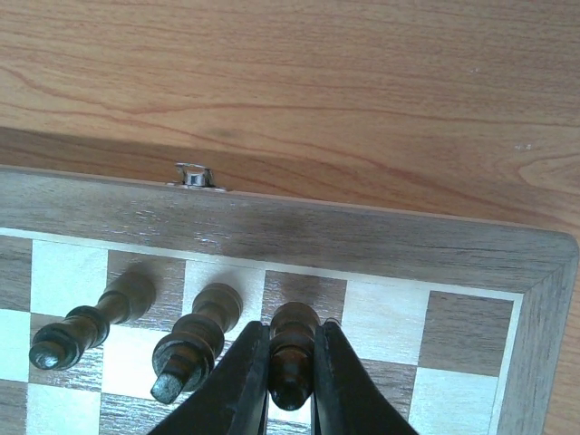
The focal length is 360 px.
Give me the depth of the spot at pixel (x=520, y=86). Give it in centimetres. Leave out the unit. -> 14.4
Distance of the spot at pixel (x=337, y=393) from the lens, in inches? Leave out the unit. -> 2.2
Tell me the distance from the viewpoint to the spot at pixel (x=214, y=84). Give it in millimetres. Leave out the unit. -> 151
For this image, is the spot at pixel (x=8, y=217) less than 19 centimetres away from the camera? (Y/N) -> Y
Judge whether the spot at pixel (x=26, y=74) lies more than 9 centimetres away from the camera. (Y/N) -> Y
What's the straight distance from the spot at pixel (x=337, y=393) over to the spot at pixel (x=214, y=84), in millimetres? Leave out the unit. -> 133
